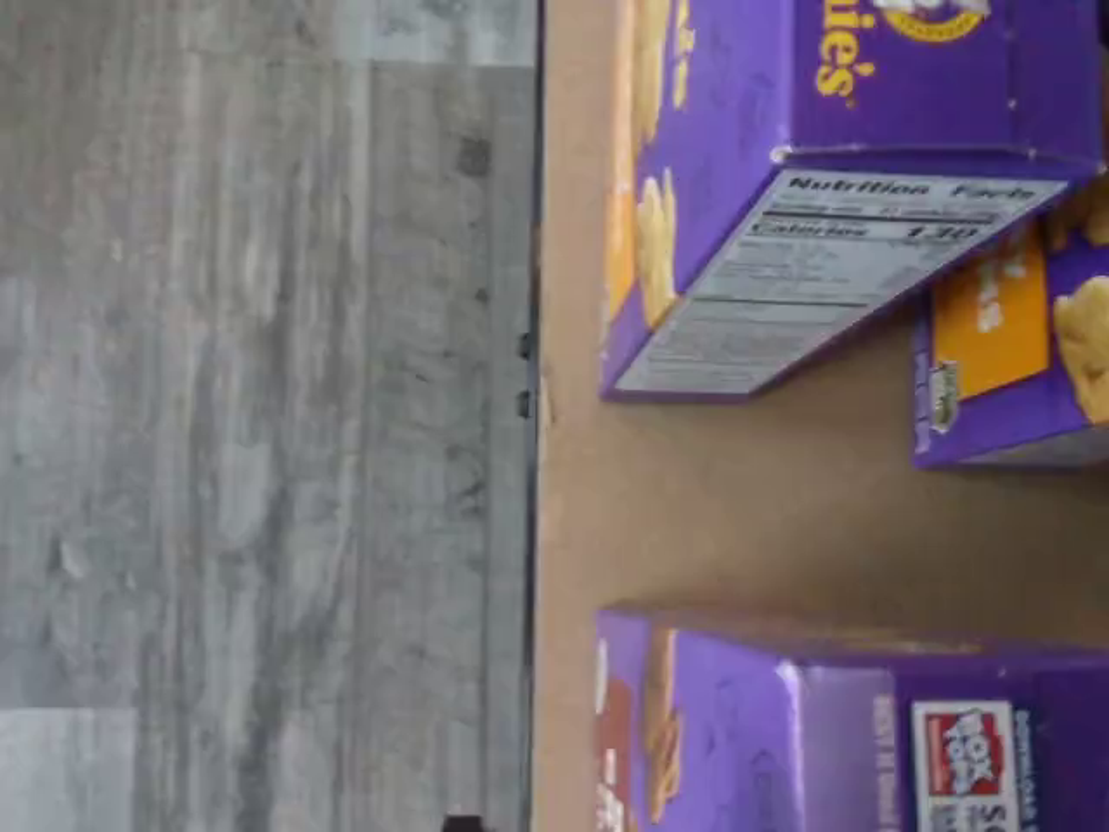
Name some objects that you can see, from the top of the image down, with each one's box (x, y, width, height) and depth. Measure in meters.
1. purple cracker box: [601, 0, 503, 399], 0.145 m
2. purple cracker box: [915, 179, 194, 289], 0.279 m
3. purple cracker box: [594, 610, 515, 222], 0.175 m

